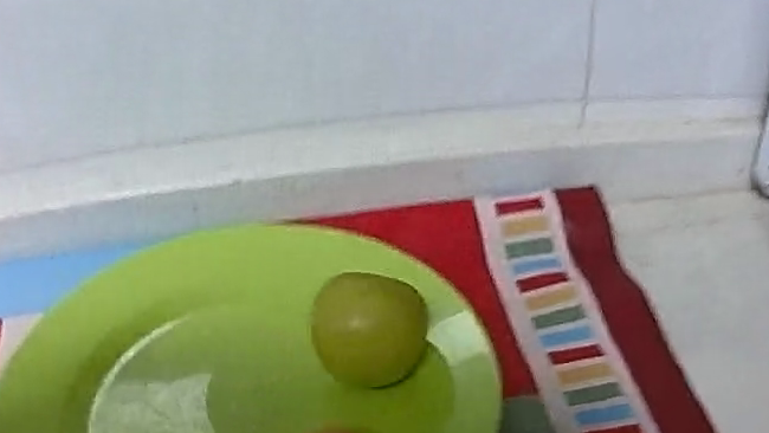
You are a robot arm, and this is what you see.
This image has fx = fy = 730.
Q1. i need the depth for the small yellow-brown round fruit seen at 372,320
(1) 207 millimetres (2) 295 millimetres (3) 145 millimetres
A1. (2) 295 millimetres

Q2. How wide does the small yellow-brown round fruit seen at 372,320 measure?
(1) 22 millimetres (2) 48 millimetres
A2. (2) 48 millimetres

